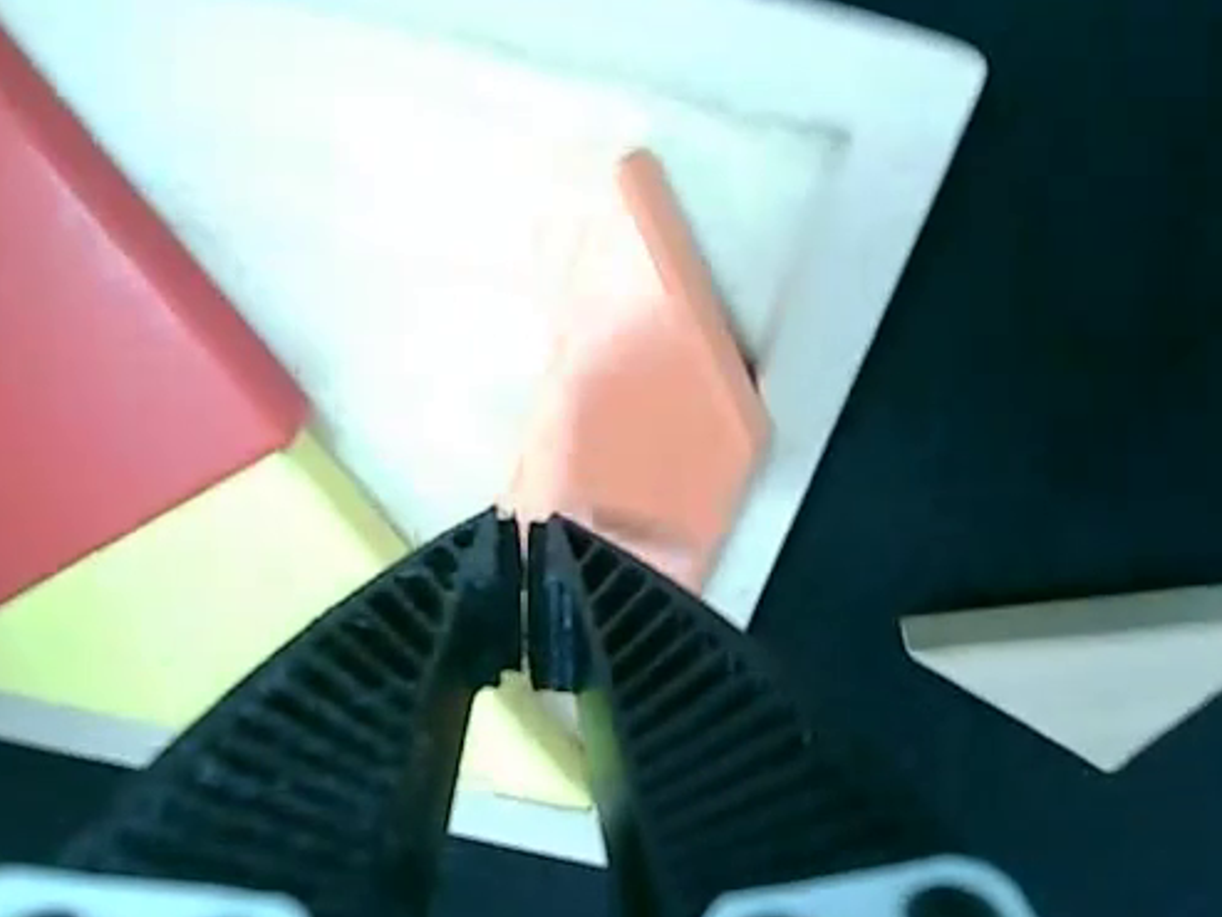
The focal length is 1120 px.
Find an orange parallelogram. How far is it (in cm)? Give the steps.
Location: (653, 415)
Edge pixels: (563, 330), (764, 409)
Size in pixels = √((764 − 563)² + (409 − 330)²) = 216 px
True size ≈ 2.6 cm
Depth = focal length × true size / size in pixels = 1120 × 2.6 / 216 = 13.5 cm
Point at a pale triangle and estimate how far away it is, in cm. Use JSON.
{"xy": [1109, 662], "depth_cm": 15.1}
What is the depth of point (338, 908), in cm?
7.9
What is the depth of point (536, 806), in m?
0.161
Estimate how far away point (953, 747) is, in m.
0.164
